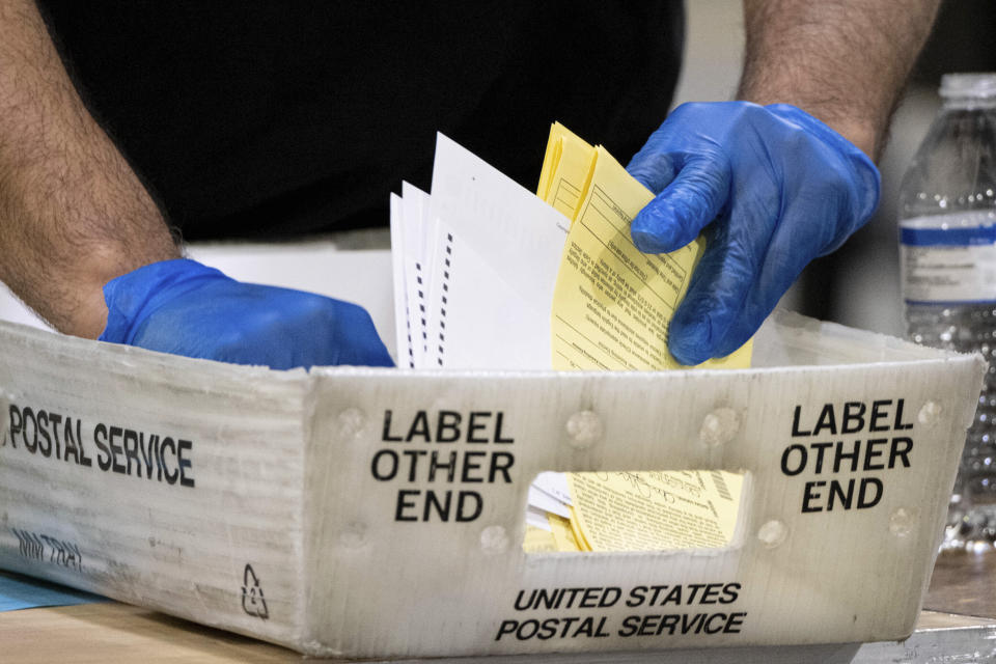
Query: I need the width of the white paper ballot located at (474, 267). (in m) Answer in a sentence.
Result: A gripper closing on the white paper ballot located at (474, 267) needs an opening of about 0.107 metres.
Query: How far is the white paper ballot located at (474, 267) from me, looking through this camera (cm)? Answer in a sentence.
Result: The camera sees the white paper ballot located at (474, 267) at a depth of 78.0 centimetres.
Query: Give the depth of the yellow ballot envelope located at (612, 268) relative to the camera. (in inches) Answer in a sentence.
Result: The yellow ballot envelope located at (612, 268) sits 32.0 inches from the camera.
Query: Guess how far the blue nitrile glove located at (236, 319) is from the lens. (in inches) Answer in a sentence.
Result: The depth of the blue nitrile glove located at (236, 319) is 30.9 inches.
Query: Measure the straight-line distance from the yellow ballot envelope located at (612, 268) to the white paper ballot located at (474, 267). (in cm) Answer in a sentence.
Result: The actual distance between the yellow ballot envelope located at (612, 268) and the white paper ballot located at (474, 267) is close to 7.7 centimetres.
